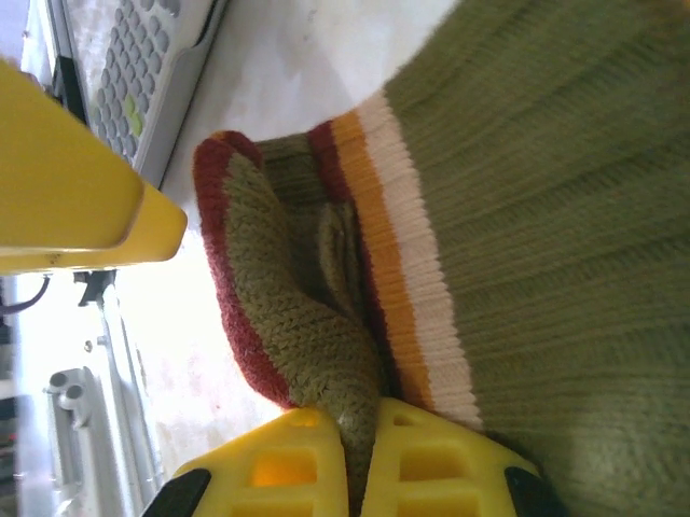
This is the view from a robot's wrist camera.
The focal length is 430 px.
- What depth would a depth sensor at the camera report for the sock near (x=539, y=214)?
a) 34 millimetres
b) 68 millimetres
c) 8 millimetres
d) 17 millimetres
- b
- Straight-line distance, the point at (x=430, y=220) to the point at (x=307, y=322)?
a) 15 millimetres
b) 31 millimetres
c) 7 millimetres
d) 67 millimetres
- b
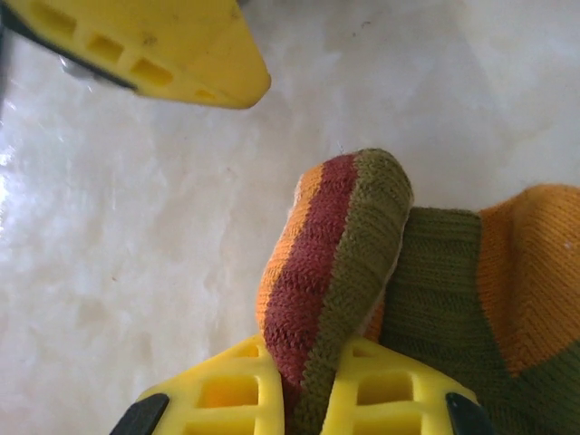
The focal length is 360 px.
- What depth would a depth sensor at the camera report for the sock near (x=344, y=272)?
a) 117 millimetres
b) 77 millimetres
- b
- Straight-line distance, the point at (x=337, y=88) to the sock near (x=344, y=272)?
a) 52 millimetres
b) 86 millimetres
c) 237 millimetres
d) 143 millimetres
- b
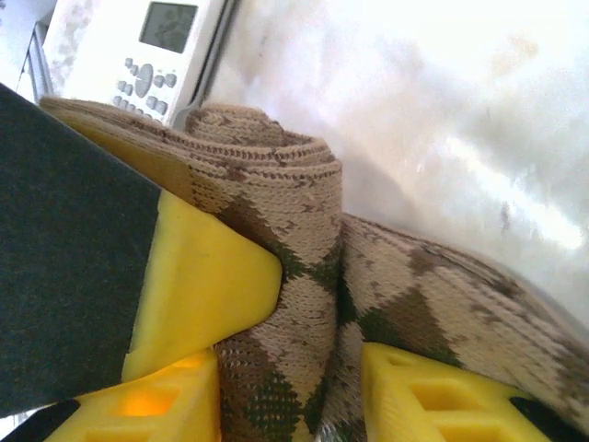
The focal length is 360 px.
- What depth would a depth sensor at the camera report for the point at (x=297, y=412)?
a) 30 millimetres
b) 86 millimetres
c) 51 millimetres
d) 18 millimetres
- b
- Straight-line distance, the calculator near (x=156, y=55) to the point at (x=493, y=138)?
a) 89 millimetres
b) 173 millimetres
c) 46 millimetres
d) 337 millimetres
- b
